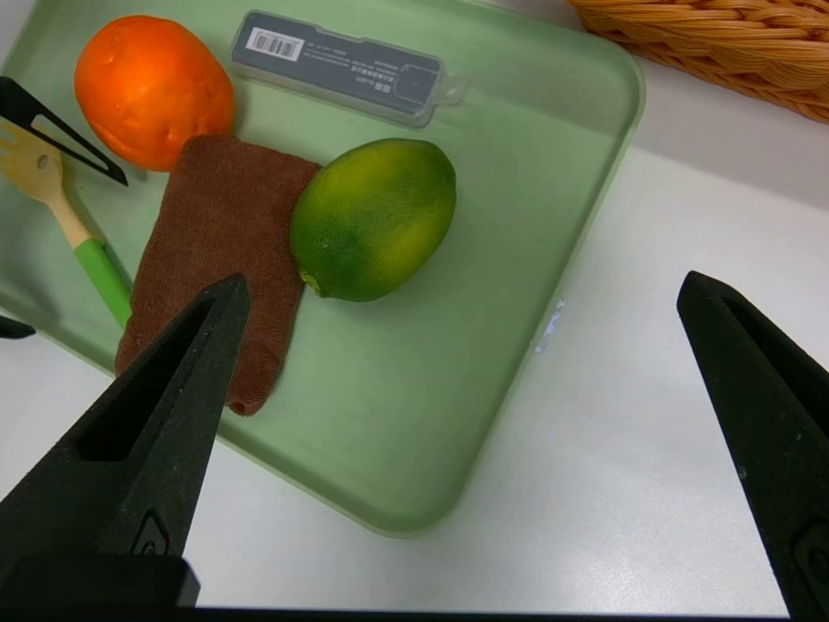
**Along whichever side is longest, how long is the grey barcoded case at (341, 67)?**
5.3 inches.

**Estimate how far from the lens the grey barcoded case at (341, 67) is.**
12.0 inches.

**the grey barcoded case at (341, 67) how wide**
1.5 inches.

